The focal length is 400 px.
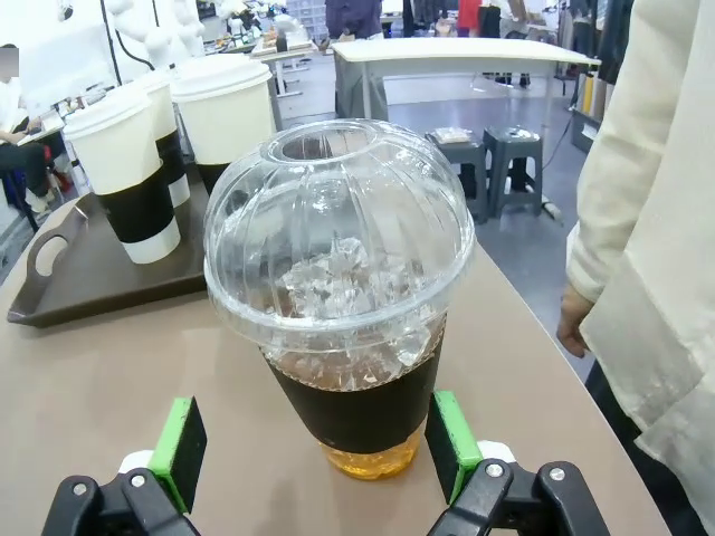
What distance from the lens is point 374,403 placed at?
139 mm

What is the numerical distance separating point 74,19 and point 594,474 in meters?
2.692

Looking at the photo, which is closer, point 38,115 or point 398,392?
point 398,392

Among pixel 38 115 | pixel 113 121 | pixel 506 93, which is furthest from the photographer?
pixel 506 93

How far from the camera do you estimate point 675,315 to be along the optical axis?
217 mm

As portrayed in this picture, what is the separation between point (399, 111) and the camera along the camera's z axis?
11.652ft

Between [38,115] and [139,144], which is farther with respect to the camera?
[38,115]

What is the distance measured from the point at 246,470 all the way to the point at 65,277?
34.7 cm

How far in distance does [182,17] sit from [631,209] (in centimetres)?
266.6

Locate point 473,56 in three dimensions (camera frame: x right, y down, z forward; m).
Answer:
(0.465, -0.893, 1.415)

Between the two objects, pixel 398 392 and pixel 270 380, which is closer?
pixel 398 392

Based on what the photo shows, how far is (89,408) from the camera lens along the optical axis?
0.835ft

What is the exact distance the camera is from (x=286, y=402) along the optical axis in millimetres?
255

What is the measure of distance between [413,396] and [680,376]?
0.705 feet

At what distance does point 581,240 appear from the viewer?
1.300 ft

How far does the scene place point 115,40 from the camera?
1742 millimetres

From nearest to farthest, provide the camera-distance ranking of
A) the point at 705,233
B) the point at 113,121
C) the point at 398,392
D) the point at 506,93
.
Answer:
the point at 398,392, the point at 705,233, the point at 113,121, the point at 506,93

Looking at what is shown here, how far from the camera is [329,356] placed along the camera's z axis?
4.76 inches

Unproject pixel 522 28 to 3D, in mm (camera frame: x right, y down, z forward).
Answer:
(1899, -2881, 3769)

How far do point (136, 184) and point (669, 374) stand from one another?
1.530 feet

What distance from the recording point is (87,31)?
1.583 metres

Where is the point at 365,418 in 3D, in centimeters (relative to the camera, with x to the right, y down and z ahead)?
(0.3, 5.2, 14.5)

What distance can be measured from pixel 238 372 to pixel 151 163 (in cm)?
21.2
